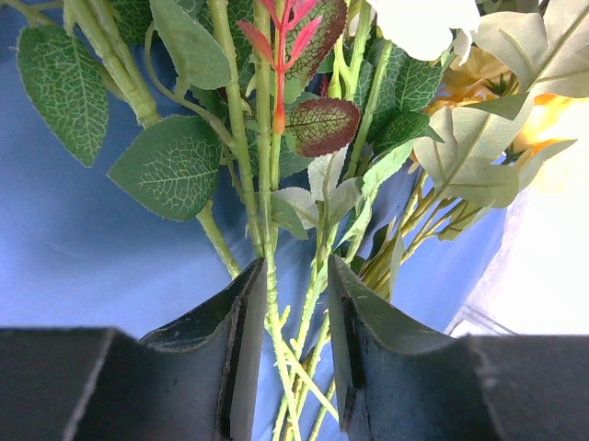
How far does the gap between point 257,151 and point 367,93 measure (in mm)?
60

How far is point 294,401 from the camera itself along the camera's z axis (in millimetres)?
243

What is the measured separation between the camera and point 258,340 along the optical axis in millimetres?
122

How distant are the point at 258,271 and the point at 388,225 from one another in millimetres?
118

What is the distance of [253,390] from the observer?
0.366 ft

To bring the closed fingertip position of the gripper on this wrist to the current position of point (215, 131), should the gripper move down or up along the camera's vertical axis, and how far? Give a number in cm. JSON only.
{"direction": "up", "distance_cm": 4.6}

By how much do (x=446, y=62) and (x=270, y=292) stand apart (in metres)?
0.118

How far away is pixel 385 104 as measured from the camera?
0.487 ft

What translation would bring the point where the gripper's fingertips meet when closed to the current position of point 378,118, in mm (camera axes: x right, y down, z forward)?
(35, -63, 3)

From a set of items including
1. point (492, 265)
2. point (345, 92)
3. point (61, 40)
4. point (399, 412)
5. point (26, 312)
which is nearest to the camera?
point (399, 412)

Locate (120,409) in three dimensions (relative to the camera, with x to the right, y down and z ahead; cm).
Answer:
(-1.8, 1.9, 3.6)

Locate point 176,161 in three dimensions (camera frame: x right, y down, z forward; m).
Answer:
(-0.035, -0.017, 0.102)

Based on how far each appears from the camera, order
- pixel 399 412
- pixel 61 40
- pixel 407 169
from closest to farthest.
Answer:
pixel 399 412 < pixel 61 40 < pixel 407 169

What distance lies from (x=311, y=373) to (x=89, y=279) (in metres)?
0.175

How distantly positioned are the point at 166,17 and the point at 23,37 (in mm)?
34

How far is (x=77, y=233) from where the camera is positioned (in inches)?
4.46

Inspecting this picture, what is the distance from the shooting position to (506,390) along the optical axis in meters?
0.030

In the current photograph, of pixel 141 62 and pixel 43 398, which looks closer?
pixel 43 398

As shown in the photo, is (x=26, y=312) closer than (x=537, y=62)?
Yes

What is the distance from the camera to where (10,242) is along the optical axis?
4.00 inches

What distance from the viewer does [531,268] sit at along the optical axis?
0.698m

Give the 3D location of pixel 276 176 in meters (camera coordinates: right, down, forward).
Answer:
(-0.008, -0.015, 0.117)

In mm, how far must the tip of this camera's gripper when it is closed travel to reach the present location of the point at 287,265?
41

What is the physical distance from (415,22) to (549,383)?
0.114 meters

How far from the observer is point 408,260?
308 millimetres

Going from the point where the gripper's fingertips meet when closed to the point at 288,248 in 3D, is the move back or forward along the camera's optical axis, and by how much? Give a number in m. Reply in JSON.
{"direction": "forward", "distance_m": 0.035}
